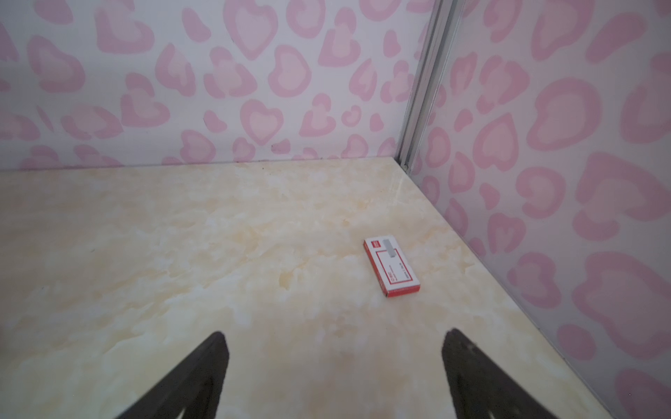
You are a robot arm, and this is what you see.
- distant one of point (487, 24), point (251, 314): point (487, 24)
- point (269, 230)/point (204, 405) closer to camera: point (204, 405)
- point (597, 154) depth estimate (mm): 234
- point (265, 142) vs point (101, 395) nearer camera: point (101, 395)
